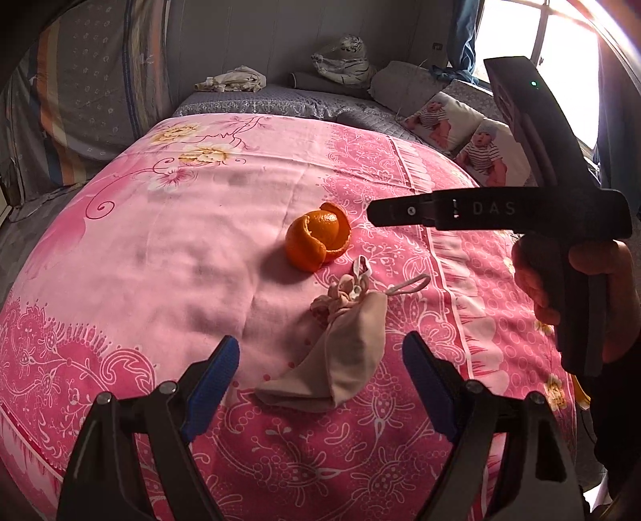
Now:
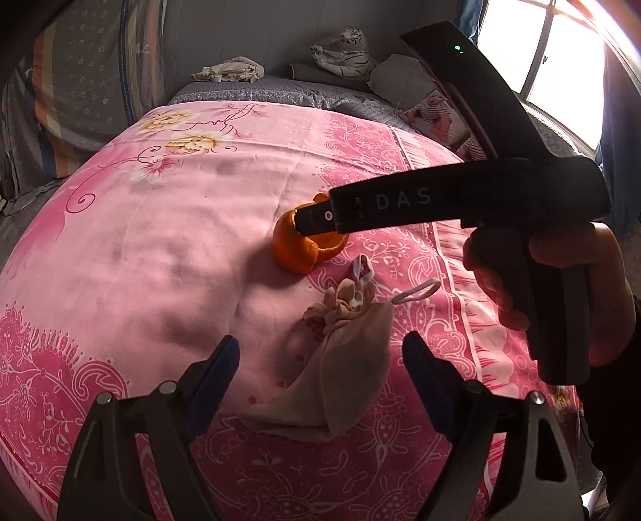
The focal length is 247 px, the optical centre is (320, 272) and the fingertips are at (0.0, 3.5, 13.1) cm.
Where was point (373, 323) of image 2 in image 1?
[369, 310]
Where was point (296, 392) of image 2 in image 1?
[304, 370]
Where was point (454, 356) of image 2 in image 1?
[445, 344]
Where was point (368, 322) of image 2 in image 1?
[364, 309]
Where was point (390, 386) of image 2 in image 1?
[386, 368]
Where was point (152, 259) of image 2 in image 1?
[174, 260]
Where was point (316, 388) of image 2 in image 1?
[321, 364]
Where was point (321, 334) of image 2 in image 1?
[325, 322]
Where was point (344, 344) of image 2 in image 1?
[344, 327]
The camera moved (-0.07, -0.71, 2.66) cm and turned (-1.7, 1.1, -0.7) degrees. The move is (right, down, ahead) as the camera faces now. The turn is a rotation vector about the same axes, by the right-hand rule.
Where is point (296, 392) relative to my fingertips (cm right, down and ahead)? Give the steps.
Same point in image 1: (304, 370)
Lens distortion: too large to triangulate
Estimated depth: about 11.3 cm
Right of the camera: about -1.2 cm
Down from the camera: about 6.0 cm
Offset = (right, down, depth) - fingertips = (-1.2, 6.0, 11.3) - (0.0, 3.5, 13.1) = (-1.2, 2.5, -1.8) cm
Between the fingers? no
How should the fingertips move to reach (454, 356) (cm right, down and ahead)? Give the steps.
Same point in image 1: (445, 344)
Lens distortion: too large to triangulate
Estimated depth: about 15.3 cm
Right of the camera: about 9.7 cm
Down from the camera: about 6.1 cm
Offset = (right, down, depth) - fingertips = (9.7, 6.1, 15.3) - (0.0, 3.5, 13.1) = (9.7, 2.6, 2.2) cm
Between the fingers? no
